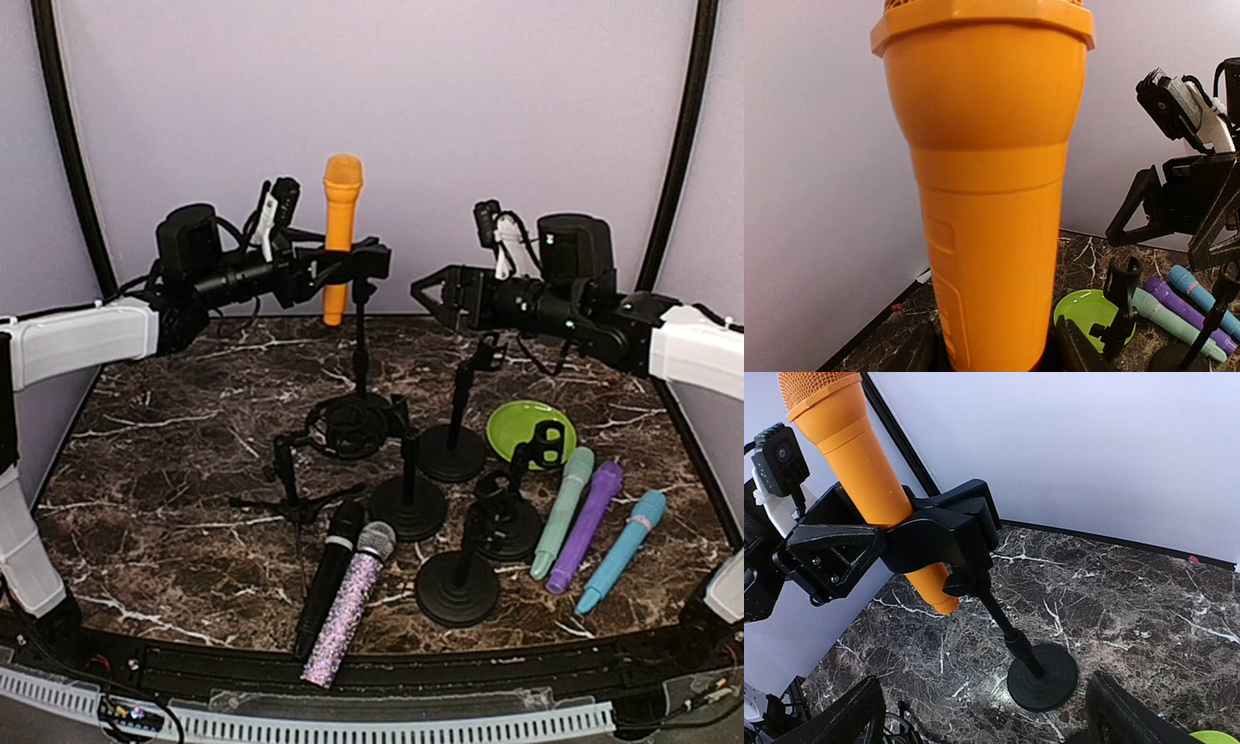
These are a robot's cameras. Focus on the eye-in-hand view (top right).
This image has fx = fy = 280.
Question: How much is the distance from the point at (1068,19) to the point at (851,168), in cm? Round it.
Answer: Approx. 43 centimeters

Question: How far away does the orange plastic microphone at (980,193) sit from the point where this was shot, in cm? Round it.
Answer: Approx. 5 centimeters

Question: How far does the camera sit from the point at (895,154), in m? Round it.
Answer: Approx. 0.49 meters

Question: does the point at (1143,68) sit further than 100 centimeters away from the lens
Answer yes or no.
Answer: No

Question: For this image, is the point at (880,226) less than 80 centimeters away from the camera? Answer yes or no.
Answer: Yes

